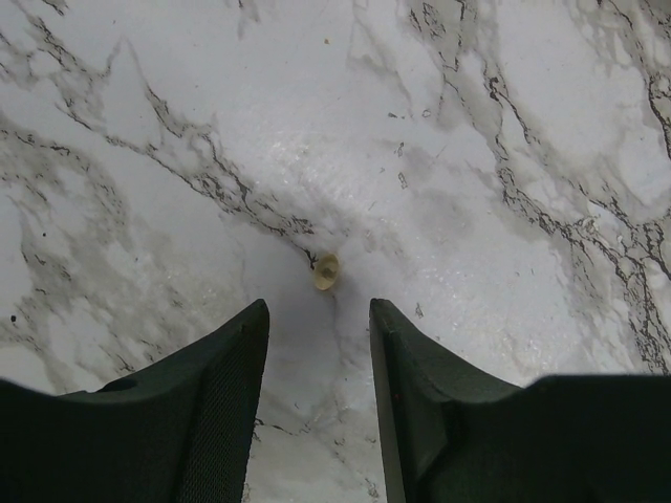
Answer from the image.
**Depth to point 525,162, please. In centimeters, please.**
16.9

**Estimate how far from the lens point 179,322 is. In centimeters, please.**
16.2

**Depth of point 164,247 from the viewer in centimeters?**
16.0

**Distance from camera to point 289,38: does it exceed 10 cm?**
yes

**How far does point 604,38 lie from the point of view of this shot in centimeters?**
16.8

**Check whether the distance from the camera to point 314,291 is below 38 cm.**
yes

